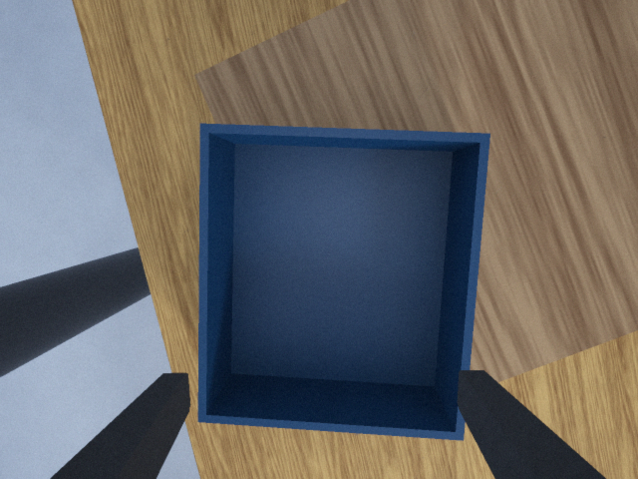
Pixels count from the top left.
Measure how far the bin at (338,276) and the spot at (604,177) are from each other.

21.1 cm

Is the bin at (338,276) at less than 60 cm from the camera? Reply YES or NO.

YES

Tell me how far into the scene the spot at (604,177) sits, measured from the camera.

31.8 cm

